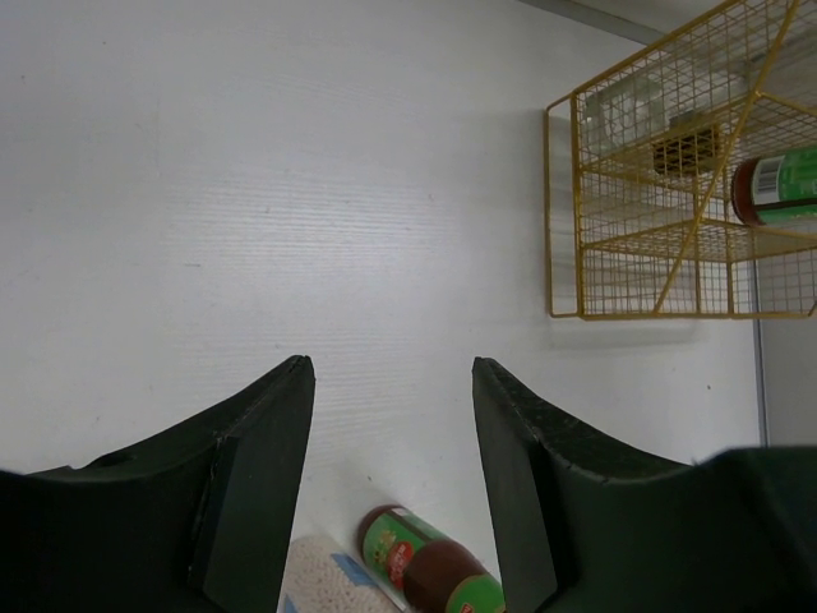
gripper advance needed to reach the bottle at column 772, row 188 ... 21.9cm
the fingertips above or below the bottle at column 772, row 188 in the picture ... below
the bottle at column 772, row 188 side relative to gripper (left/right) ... right
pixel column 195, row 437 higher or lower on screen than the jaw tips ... lower
